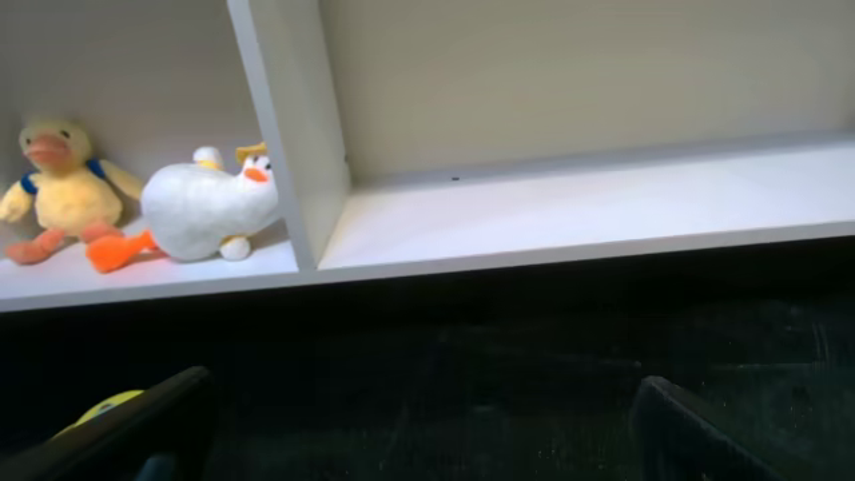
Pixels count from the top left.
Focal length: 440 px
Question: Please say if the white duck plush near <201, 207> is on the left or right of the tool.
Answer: For the white duck plush near <201, 207>, it's left.

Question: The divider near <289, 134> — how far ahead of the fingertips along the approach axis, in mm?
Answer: Around 212 millimeters to go.

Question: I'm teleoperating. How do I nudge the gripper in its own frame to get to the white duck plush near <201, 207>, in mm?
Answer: Move the gripper 171 millimeters left, 56 millimeters down and 222 millimeters forward.

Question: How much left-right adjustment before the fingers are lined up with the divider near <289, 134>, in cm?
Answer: From here, 9.4 centimeters left.

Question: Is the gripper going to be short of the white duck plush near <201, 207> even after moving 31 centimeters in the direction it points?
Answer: No

